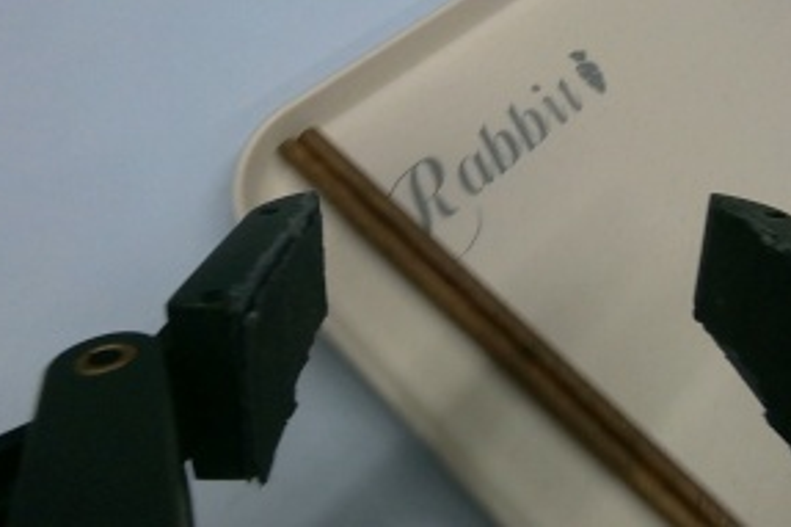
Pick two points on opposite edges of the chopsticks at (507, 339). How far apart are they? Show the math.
Real size ≈ 1.2 cm
Edges: (492, 356), (522, 324)
Size in the image = √((522 − 492)² + (356 − 324)²) = 44 px
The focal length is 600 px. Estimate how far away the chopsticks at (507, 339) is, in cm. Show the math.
Depth = focal length × real size / size in the image = 600 × 1.2 / 44 = 16.4 cm
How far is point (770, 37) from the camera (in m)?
0.232
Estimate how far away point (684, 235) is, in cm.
18.4
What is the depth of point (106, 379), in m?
0.063
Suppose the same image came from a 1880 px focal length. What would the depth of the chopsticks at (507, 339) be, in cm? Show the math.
Depth = focal length × real size / size in the image = 1880 × 1.2 / 44 = 51.3 cm
